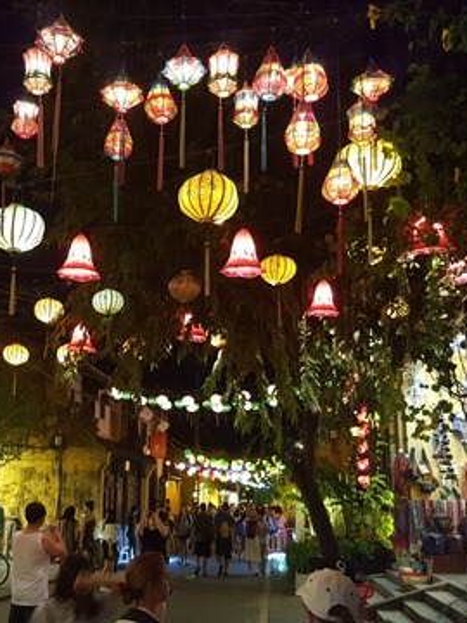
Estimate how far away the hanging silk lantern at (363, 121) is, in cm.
770.3
